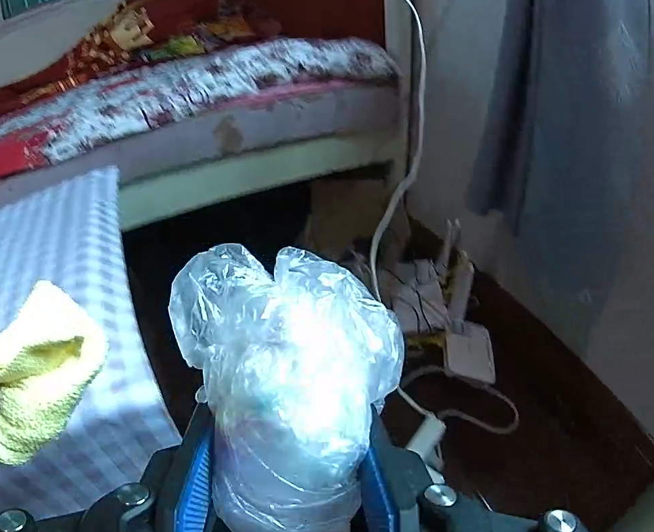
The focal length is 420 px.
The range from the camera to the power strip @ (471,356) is 0.794 meters.
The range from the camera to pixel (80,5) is 1.506 meters.
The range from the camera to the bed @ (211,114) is 0.758 meters.
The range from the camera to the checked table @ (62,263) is 0.389 meters.
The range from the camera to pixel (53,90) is 1.185 meters.
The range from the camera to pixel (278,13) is 1.338 meters.
